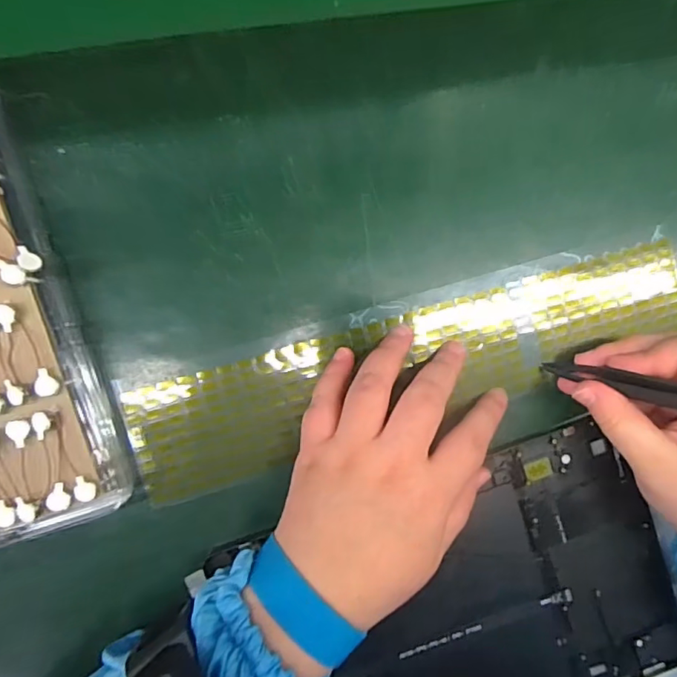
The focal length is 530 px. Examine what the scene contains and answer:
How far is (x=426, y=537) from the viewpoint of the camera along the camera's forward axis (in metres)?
0.235

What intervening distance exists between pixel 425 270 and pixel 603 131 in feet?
0.411

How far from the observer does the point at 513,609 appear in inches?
11.03

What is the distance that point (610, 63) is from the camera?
0.923 ft

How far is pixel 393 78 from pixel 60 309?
0.204 metres

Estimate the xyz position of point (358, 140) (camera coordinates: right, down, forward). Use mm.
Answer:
(13, -103, 285)

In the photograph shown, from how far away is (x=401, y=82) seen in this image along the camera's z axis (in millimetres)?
283

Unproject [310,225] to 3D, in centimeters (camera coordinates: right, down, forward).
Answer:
(-1.2, -5.9, 28.7)

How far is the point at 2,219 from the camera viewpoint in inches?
10.38

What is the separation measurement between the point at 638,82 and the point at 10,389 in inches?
13.90

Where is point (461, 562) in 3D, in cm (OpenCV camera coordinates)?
(7.0, 12.5, 28.3)

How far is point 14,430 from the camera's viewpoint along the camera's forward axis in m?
0.259

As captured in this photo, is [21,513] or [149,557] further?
[149,557]

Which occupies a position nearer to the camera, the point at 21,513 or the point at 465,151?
the point at 21,513

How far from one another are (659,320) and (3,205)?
33.6cm

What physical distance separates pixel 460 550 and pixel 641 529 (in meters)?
0.105

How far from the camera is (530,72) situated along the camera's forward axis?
0.279 metres

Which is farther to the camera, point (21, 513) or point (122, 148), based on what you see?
point (122, 148)

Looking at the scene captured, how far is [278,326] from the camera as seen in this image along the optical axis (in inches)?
11.21

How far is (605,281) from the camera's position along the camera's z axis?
0.924 ft

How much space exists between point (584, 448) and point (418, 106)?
0.206 metres
